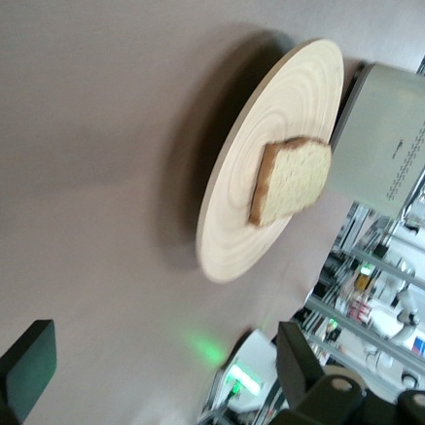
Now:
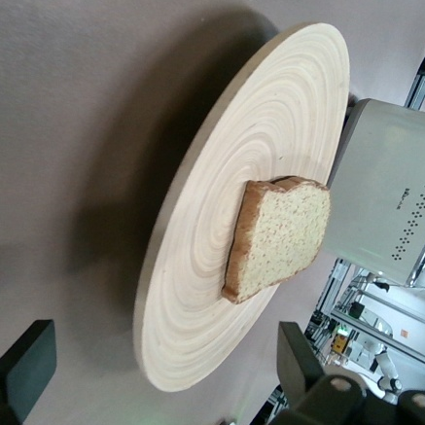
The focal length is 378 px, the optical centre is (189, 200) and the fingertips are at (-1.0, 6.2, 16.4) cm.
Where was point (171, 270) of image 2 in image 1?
[215, 205]
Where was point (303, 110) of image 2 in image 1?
[308, 90]
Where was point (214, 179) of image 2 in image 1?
[243, 145]
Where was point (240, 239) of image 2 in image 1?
[261, 184]
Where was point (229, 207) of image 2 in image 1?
[253, 162]
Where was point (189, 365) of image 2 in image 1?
[226, 267]
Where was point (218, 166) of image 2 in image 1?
[245, 136]
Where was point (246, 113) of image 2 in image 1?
[264, 101]
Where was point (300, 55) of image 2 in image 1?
[303, 59]
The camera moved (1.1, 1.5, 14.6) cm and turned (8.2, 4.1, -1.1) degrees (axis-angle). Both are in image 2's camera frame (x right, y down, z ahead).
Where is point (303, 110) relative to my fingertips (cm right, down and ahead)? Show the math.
Match in image 1: (308, 90)
Lens distortion: small
Corrected for the turn = (308, 90) rotated by (-8.2, -4.1, 1.1) degrees = (277, 150)
Parallax in y = 150 − 110 = 40 px
Pixels from centre = 150 − 200 = -50 px
Depth = (focal length × move down − pixels from centre × move ahead) ÷ parallax = (378 × 1.5 − (-50) × 14.6) ÷ 40 = (567 − (-730)) ÷ 40 = 1297 ÷ 40 = 32.4 cm
Right of the camera = (x − centre x) × depth ÷ focal length = (303 − 189) × 32.4 ÷ 378 = 9.8 cm
Down from the camera = (y − centre y) × depth ÷ focal length = (110 − 200) × 32.4 ÷ 378 = -7.7 cm
From the fingertips = (right, down, depth) − fingertips = (9.8, -7.7, 32.4) − (-1.0, 6.2, 16.4) = (10.8, -13.9, 16.0) cm
Would closing now pinch that exact spot? no
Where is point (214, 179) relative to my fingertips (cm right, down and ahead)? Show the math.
Match in image 1: (243, 145)
Lens distortion: small
Corrected for the turn = (243, 145) rotated by (-8.2, -4.1, 1.1) degrees = (216, 200)
Parallax in y = 200 − 179 = 21 px
Pixels from centre = 200 − 200 = 0 px
Depth = (focal length × move down − pixels from centre × move ahead) ÷ parallax = (378 × 1.5 − 0 × 14.6) ÷ 21 = (567 − 0) ÷ 21 = 567 ÷ 21 = 27.0 cm
Right of the camera = (x − centre x) × depth ÷ focal length = (214 − 189) × 27.0 ÷ 378 = 1.8 cm
Down from the camera = (y − centre y) × depth ÷ focal length = (179 − 200) × 27.0 ÷ 378 = -1.5 cm
From the fingertips = (right, down, depth) − fingertips = (1.8, -1.5, 27.0) − (-1.0, 6.2, 16.4) = (2.8, -7.7, 10.6) cm
Would closing now pinch that exact spot? no
